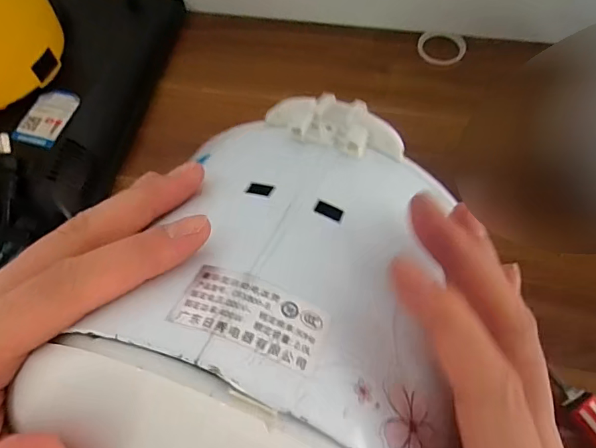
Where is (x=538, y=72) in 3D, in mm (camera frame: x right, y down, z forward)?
(260, -163, 484)

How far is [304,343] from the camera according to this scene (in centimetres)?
14.0

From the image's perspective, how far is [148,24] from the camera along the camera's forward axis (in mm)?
516

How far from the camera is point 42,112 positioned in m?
0.44

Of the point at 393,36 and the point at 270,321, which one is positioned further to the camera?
the point at 393,36

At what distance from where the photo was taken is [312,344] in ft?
0.47

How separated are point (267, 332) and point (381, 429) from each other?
0.05 metres

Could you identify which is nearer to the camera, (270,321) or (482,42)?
(270,321)

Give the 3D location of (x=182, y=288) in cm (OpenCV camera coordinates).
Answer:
(-3.9, 2.2, 15.0)

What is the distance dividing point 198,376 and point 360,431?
1.99 inches

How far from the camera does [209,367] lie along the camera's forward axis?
0.421ft

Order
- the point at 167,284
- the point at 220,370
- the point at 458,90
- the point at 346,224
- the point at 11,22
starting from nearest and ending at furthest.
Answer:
the point at 220,370 → the point at 167,284 → the point at 346,224 → the point at 11,22 → the point at 458,90

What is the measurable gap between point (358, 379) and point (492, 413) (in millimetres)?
39

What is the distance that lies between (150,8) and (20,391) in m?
0.48

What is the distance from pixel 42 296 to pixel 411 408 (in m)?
0.12

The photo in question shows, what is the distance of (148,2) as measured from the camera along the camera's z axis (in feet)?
1.68

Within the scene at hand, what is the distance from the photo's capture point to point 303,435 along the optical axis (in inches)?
5.01

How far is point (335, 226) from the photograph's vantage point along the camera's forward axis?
178 millimetres

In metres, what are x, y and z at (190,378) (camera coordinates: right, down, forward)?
(-0.031, 0.044, 0.128)

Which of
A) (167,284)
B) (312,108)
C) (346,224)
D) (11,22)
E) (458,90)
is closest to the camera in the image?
(167,284)

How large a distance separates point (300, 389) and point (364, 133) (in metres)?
0.13

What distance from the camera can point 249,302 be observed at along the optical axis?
0.14 m

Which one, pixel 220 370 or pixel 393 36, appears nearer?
pixel 220 370
